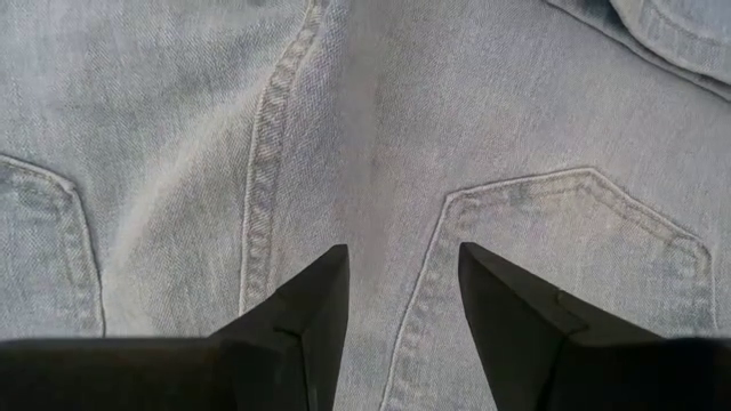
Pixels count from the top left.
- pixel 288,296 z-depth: 0.072 m
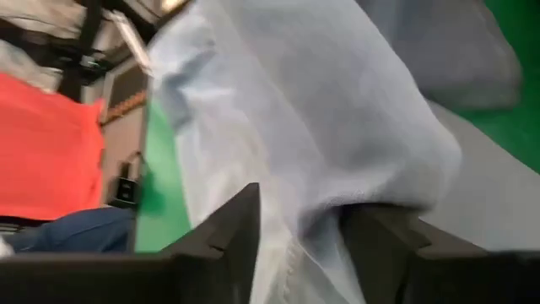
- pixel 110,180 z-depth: 0.490 m
